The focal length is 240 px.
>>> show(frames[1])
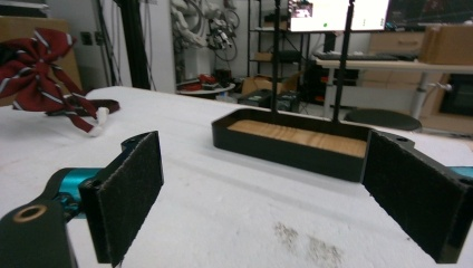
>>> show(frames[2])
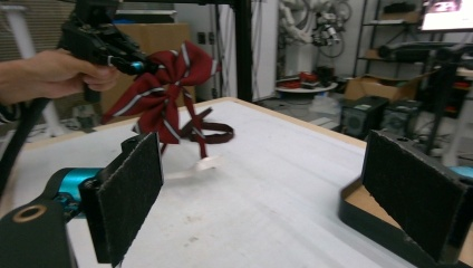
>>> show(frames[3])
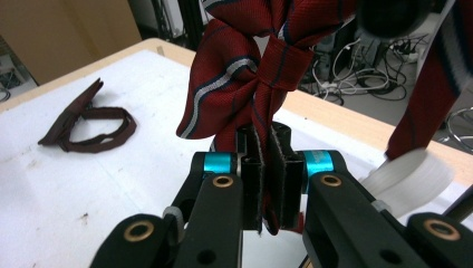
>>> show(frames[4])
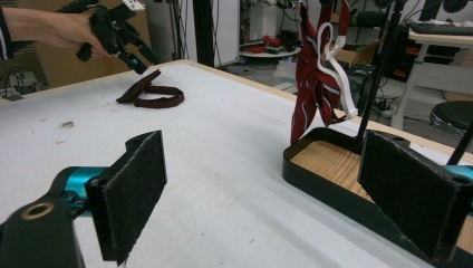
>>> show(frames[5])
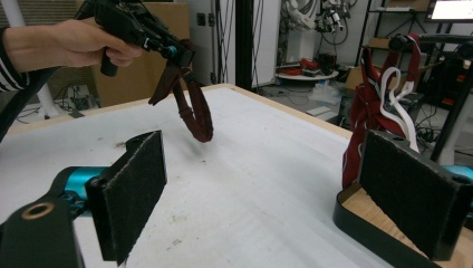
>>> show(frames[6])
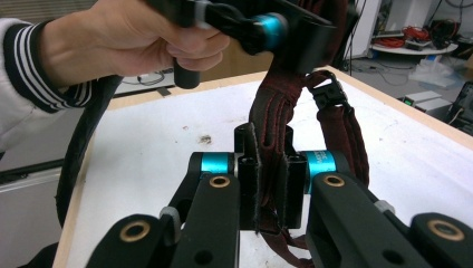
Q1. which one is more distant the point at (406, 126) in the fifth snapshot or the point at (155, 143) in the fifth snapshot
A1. the point at (406, 126) in the fifth snapshot

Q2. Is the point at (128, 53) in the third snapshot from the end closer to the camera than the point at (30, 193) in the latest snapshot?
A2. yes

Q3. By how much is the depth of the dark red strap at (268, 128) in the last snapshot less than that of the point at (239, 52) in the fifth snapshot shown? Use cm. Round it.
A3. 133 centimetres

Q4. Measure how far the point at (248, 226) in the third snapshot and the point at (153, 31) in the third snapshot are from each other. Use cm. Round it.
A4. 224 centimetres

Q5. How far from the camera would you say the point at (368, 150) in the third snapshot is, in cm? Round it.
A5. 25 centimetres

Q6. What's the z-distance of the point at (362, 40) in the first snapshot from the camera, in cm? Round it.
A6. 225 centimetres

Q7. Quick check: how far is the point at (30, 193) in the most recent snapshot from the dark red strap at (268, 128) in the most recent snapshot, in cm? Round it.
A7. 165 centimetres

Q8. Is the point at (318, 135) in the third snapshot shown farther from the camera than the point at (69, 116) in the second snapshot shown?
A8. no

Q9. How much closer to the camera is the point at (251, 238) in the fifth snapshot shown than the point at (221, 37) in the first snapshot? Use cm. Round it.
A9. 285 centimetres

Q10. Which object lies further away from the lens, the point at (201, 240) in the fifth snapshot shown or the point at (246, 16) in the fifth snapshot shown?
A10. the point at (246, 16) in the fifth snapshot shown

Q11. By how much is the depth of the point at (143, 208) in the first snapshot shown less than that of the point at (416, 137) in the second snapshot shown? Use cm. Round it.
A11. 167 centimetres

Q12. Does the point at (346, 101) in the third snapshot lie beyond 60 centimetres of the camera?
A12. yes

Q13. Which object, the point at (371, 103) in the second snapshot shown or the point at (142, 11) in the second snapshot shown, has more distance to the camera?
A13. the point at (142, 11) in the second snapshot shown

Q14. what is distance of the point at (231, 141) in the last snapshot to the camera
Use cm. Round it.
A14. 37 centimetres

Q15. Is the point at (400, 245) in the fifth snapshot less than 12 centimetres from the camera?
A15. no

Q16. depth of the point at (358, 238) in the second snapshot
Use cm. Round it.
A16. 26 centimetres

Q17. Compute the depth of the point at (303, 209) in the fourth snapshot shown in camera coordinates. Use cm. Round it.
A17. 25 centimetres

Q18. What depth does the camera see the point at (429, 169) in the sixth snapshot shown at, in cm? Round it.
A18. 31 centimetres

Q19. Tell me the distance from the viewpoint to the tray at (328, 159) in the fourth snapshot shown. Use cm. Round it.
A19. 30 centimetres

